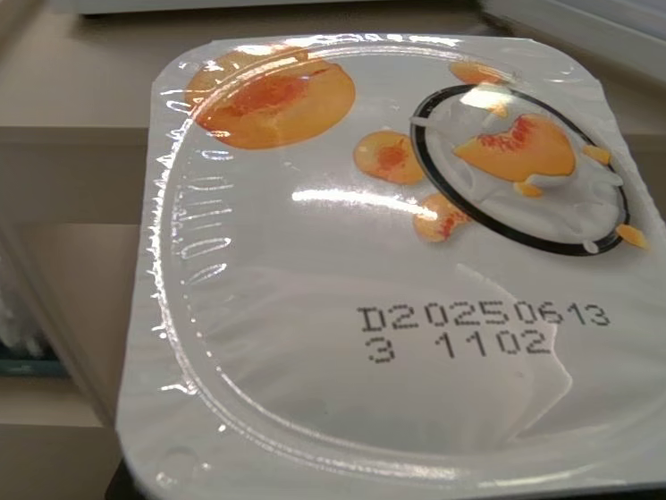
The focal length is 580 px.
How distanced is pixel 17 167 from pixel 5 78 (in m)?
0.070

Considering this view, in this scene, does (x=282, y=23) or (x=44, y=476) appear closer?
(x=282, y=23)

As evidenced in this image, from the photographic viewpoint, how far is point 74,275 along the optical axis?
0.613 m

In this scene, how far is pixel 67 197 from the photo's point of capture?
0.442 m

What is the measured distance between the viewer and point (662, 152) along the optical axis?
0.397m

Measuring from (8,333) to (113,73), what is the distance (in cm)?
50.7

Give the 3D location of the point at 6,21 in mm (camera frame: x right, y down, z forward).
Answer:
(-271, -189, 471)

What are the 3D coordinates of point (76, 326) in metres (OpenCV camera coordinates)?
(-0.279, 0.082, 0.622)

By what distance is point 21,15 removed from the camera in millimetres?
488

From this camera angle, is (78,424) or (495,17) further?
(78,424)

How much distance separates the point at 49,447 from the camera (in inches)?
32.42

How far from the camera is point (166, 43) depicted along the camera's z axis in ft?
1.522

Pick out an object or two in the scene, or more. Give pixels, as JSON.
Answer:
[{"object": "cup", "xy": [432, 285]}]

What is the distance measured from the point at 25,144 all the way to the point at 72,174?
37 mm

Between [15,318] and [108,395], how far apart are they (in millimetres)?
190

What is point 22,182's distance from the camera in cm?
43.6

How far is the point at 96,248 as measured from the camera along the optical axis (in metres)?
0.657
